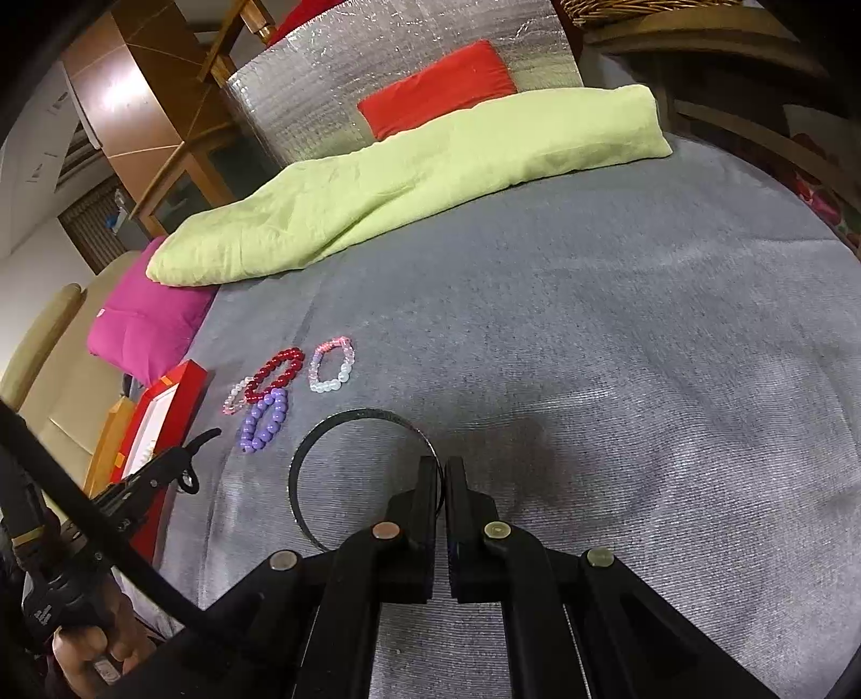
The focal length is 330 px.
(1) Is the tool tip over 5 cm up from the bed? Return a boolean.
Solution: false
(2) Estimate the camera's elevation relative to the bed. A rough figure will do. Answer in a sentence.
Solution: The lens's height over the bed is 14 cm.
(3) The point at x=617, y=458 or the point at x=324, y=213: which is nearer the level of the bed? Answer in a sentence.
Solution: Of the point at x=617, y=458 and the point at x=324, y=213, the point at x=617, y=458 is lower.
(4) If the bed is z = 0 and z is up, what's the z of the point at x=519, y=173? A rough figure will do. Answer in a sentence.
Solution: The point at x=519, y=173 is 2 cm above the bed.
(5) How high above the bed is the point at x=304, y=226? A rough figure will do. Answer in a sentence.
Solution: Relative to the bed, the height of the point at x=304, y=226 is 5 cm.
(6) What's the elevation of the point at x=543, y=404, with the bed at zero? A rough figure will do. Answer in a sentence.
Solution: Measured up from the bed, the point at x=543, y=404 is at 0 cm.
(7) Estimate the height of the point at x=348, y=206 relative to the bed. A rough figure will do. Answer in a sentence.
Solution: Measured up from the bed, the point at x=348, y=206 is at 5 cm.
